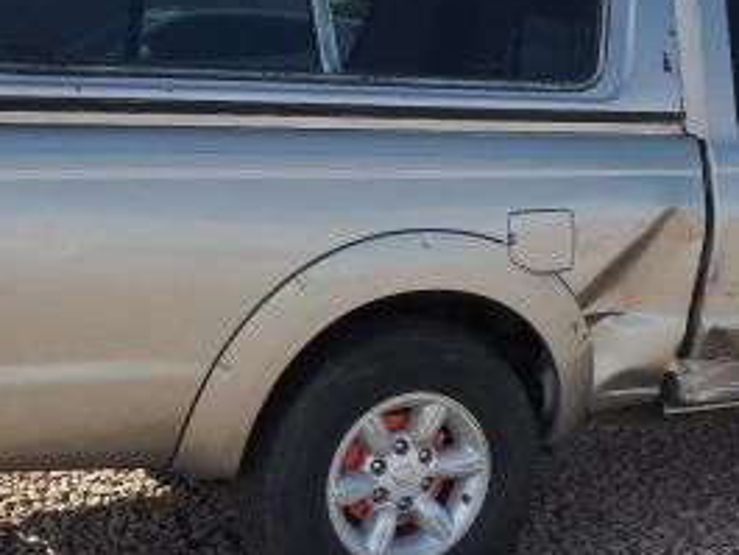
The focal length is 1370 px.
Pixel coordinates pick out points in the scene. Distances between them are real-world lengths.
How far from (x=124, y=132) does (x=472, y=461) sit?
126 centimetres

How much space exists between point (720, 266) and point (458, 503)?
41.6 inches

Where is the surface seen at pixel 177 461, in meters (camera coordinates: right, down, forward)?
(-0.47, 0.46, 3.47)

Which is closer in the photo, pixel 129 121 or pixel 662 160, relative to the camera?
pixel 129 121

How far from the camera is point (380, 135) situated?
11.6ft

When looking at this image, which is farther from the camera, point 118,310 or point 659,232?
point 659,232

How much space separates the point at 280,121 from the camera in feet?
11.3

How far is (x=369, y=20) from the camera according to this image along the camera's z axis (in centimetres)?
366

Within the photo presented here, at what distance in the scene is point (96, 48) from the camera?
11.0 ft

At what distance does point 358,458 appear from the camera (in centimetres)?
362

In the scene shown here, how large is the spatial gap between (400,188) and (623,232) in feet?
2.28

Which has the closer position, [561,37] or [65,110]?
[65,110]

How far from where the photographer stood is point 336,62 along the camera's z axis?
141 inches

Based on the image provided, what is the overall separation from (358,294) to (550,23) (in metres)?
1.03

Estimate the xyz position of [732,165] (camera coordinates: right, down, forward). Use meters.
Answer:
(1.07, -0.33, 3.99)

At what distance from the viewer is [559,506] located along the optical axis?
4.62m

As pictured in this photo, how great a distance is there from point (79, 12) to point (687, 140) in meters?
1.73

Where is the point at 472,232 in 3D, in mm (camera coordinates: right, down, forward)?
(271, -117, 3595)

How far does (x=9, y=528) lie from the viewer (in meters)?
4.49

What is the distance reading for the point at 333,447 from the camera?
11.6 ft

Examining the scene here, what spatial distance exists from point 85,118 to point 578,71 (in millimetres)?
1399
